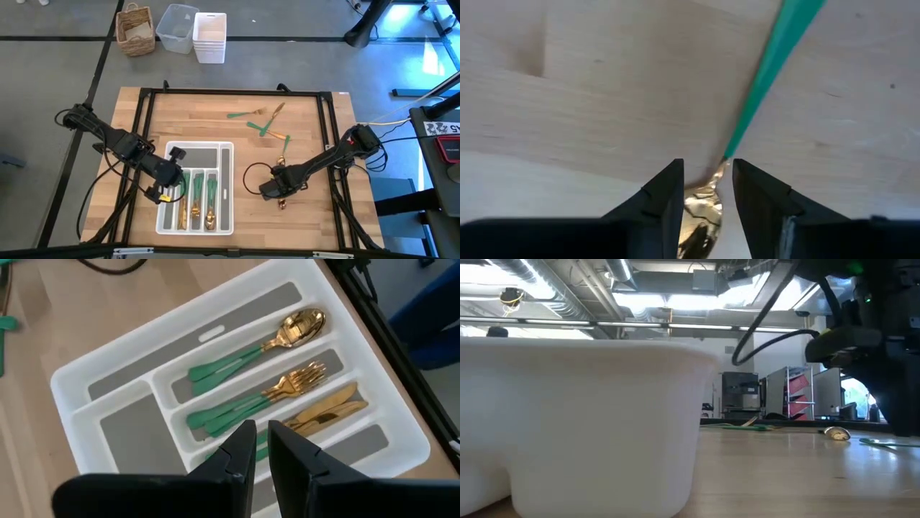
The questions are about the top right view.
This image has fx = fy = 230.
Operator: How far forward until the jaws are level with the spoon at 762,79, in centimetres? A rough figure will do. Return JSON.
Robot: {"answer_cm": 2}
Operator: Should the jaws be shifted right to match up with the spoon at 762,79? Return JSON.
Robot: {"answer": true}
